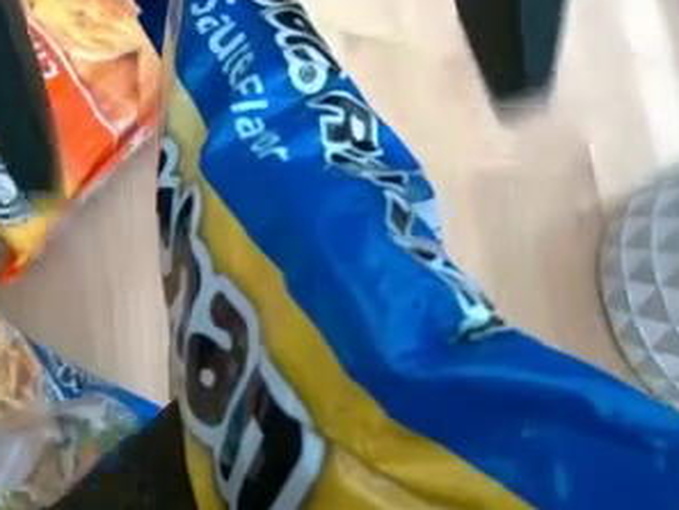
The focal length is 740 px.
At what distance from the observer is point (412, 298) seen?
0.065 m

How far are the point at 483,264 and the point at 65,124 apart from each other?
0.642ft

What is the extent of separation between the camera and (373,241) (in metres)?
0.068

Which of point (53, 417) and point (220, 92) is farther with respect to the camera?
point (53, 417)

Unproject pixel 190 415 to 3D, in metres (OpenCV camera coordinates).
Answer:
(-0.015, 0.016, 0.074)

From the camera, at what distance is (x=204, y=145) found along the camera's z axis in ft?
0.264

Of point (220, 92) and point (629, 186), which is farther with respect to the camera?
point (629, 186)

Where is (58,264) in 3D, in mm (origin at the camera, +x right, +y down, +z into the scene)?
(-101, 3, 253)

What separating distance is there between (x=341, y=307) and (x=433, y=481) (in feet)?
0.054

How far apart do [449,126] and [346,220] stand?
0.995 ft

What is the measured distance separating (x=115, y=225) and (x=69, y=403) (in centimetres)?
8.2

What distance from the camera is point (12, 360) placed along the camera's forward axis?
205 mm

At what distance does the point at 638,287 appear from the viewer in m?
0.351

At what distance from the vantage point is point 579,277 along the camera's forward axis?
371 millimetres

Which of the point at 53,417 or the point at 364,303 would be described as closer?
the point at 364,303

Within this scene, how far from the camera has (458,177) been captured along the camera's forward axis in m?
0.356

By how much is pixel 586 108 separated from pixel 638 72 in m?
0.055

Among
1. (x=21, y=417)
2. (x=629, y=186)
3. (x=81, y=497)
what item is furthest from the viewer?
(x=629, y=186)

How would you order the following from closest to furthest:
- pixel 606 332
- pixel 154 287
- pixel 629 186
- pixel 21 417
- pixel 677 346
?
pixel 21 417
pixel 154 287
pixel 677 346
pixel 606 332
pixel 629 186

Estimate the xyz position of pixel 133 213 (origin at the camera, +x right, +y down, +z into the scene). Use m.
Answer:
(-0.078, -0.016, 0.273)

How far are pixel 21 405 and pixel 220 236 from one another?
0.155 metres

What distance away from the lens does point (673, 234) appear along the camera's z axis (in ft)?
1.113

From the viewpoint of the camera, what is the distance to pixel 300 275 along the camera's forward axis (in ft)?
0.223
